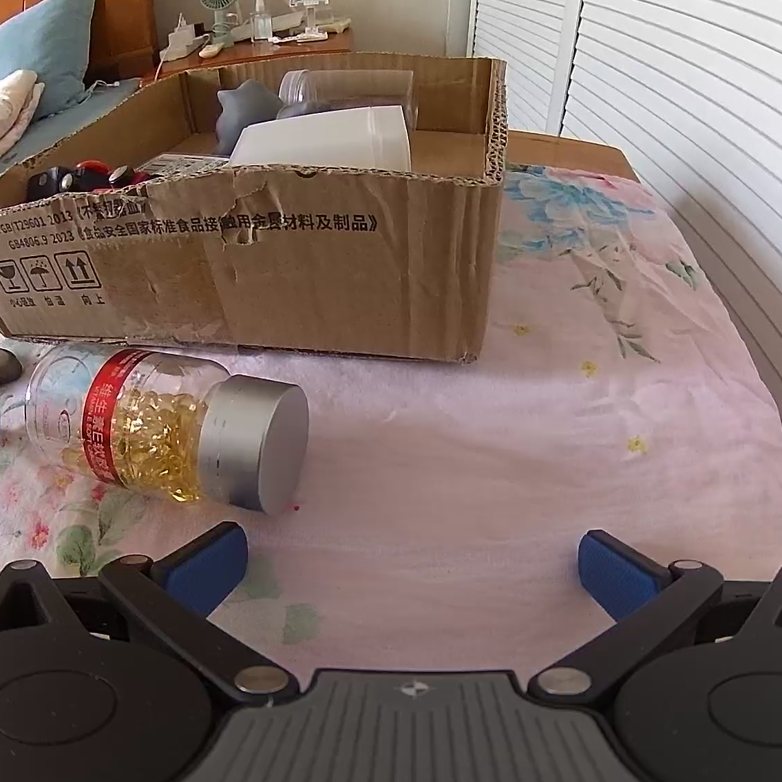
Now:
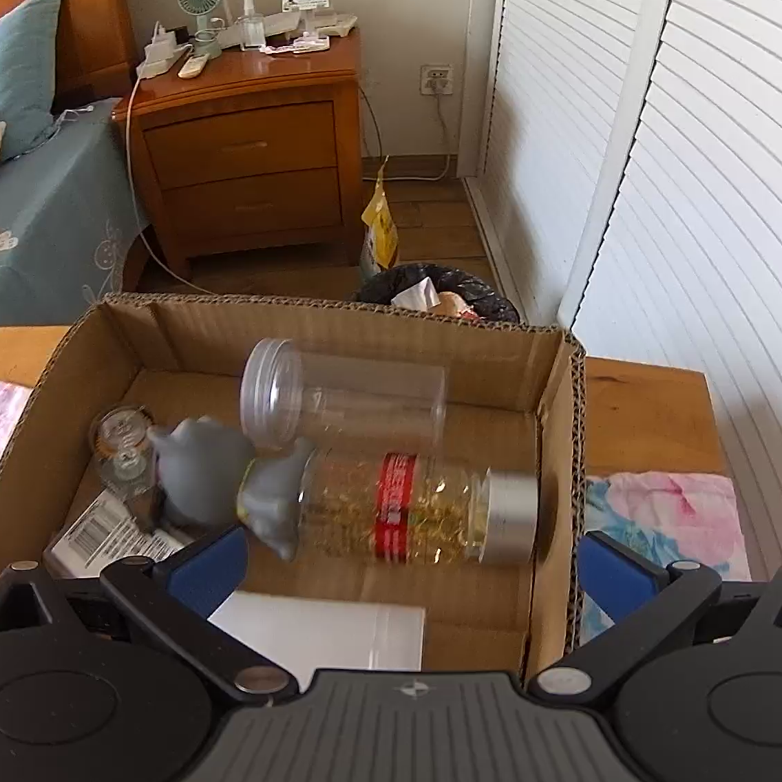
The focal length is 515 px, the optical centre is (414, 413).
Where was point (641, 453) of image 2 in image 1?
[569, 165]
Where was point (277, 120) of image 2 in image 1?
hidden
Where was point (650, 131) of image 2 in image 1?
[583, 54]
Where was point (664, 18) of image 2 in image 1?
out of view
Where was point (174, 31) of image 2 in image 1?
[193, 25]
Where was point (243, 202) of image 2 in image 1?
hidden
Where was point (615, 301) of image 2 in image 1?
hidden
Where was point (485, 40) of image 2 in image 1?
[462, 38]
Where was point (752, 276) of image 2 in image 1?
[660, 113]
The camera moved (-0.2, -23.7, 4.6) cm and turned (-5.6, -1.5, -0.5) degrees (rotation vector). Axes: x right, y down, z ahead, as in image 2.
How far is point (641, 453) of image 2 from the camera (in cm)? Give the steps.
Match in image 1: (569, 165)
Lens distortion: too large to triangulate
Depth ≈ 26.8 cm
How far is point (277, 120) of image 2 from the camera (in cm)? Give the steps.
Match in image 1: hidden, so can't triangulate
Depth ≈ 80.8 cm
